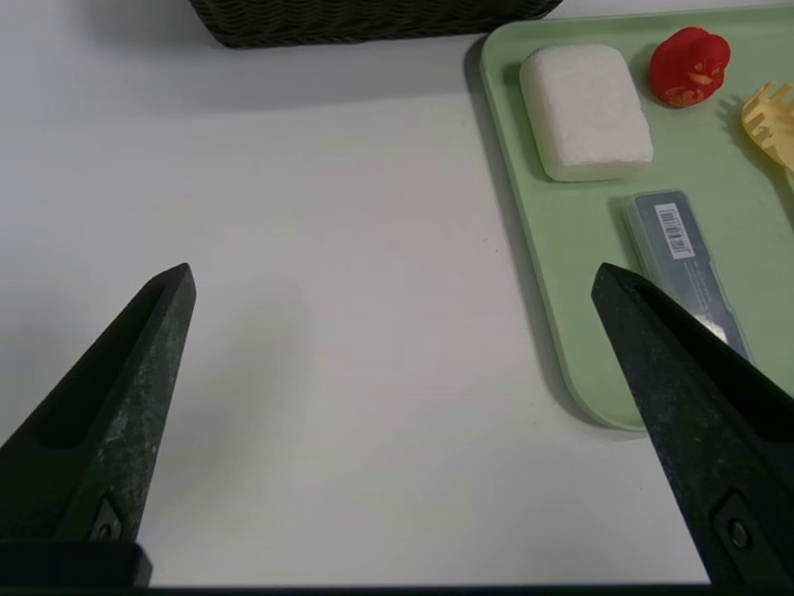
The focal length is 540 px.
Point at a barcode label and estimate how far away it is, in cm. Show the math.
Pixel: (670, 218)
Edge pixels: (664, 204), (684, 258)
Size in pixels = √((684 − 664)² + (258 − 204)²) = 58 px
Real size ≈ 3.4 cm
Depth = focal length × real size / size in pixels = 540 × 3.4 / 58 = 31.7 cm
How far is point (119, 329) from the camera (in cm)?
9.7
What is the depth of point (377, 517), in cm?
26.2
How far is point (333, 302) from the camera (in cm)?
29.8
